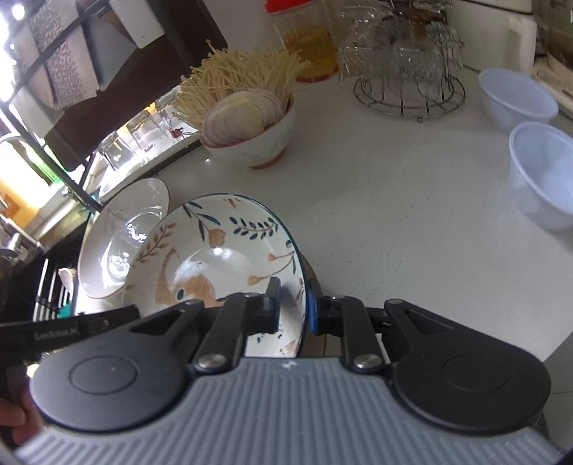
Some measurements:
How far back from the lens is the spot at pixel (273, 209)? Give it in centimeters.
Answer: About 27.9 cm from the camera.
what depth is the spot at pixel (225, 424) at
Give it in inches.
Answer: The camera is 1.4 in from the spot at pixel (225, 424).
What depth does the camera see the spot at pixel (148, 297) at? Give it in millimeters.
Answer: I'd estimate 198 mm.
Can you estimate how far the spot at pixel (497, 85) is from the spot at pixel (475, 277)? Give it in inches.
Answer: roughly 10.5 in
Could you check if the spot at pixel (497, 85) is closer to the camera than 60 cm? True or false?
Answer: true
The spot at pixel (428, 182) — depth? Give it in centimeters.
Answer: 23.7 cm from the camera.
